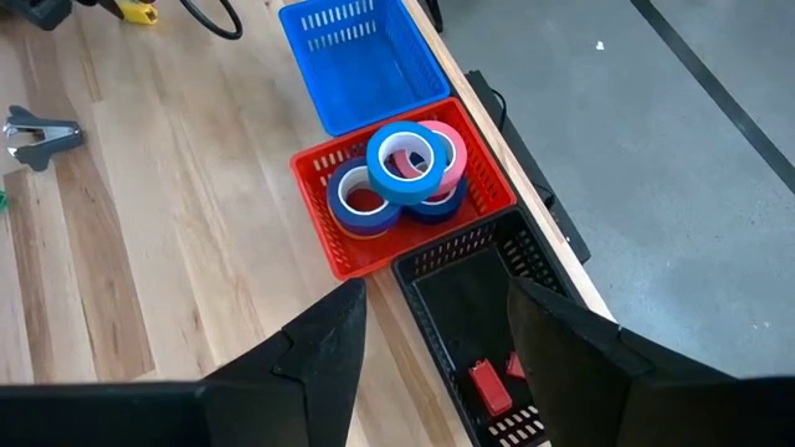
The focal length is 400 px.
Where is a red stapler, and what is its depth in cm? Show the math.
Position in the image: (490, 385)
Endpoints: (477, 361), (503, 412)
Size in pixels = √((503 − 477)² + (412 − 361)²) = 57 px
Physical size ≈ 4.1 cm
Distance = focal length × physical size ÷ size in pixels = 400 × 4.1 ÷ 57 = 28.8 cm
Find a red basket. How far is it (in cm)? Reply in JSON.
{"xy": [327, 240], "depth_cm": 30.9}
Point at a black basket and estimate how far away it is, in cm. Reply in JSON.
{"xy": [478, 292], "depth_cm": 34.3}
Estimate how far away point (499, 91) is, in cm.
145.7
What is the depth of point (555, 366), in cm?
7.9
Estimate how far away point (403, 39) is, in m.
0.397
